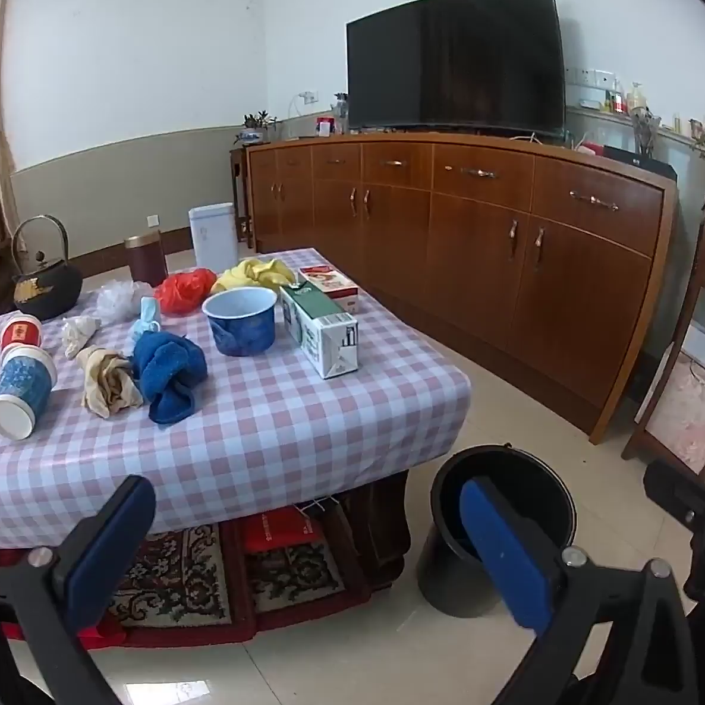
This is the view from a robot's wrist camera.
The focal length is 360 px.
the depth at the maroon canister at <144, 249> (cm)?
57.1 cm

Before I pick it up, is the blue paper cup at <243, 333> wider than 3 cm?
yes

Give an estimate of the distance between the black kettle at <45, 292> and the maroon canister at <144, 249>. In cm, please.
19.6 cm

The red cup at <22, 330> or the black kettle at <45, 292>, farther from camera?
the black kettle

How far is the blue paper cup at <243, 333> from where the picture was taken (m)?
0.366 m

